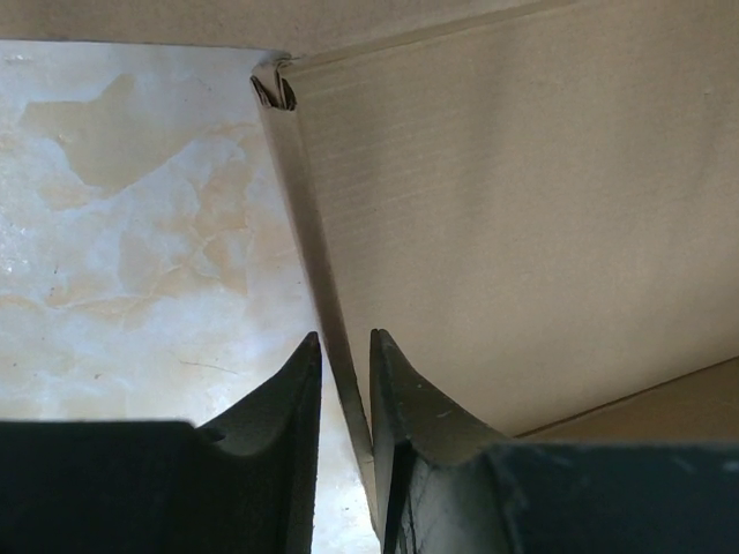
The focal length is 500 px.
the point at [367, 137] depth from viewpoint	160 millimetres
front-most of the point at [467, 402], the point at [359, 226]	the point at [359, 226]
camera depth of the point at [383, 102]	156 millimetres
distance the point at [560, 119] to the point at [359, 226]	79 millimetres
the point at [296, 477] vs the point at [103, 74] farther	the point at [103, 74]
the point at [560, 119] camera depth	175 millimetres
